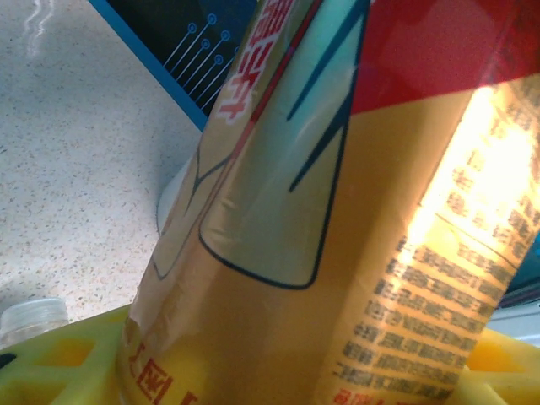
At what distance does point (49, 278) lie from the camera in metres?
0.290

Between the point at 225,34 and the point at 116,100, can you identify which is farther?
the point at 225,34

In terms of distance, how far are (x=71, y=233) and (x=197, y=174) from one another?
0.319 m

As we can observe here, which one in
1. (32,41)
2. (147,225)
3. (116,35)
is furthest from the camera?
(116,35)

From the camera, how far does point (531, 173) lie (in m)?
0.053

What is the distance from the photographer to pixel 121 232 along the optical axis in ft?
1.207

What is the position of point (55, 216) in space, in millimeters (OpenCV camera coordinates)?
(-214, 14, 324)

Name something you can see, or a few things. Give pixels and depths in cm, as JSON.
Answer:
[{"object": "yellow-labelled bottle", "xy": [278, 253], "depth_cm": 5.0}]

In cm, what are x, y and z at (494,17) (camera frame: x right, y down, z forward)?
(3.2, -2.6, 4.6)

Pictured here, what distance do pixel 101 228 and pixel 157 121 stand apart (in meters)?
0.233

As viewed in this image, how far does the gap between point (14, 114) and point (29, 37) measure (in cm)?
14.7

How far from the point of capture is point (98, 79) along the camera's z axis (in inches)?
18.78

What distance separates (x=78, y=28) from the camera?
0.507 metres

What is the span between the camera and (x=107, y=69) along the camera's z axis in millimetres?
504

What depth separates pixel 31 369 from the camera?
0.194 ft

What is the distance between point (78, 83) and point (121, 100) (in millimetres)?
60

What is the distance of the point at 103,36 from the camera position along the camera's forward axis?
543 millimetres

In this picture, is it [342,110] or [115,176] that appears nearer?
[342,110]
